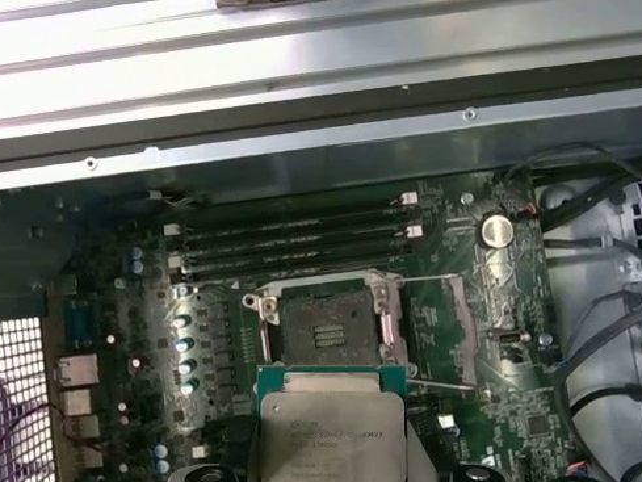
[request] Please tell me the depth of the spot at 315,265 as seen from the camera.
1) 23.5 cm
2) 33.1 cm
[reply] 2) 33.1 cm
[request] Please tell me the depth of the spot at 339,164 as seen from the camera.
1) 42.2 cm
2) 66.1 cm
3) 27.0 cm
[reply] 3) 27.0 cm
[request] Please tell me the depth of the spot at 566,311 as seen from the camera.
1) 19.0 cm
2) 34.6 cm
[reply] 2) 34.6 cm
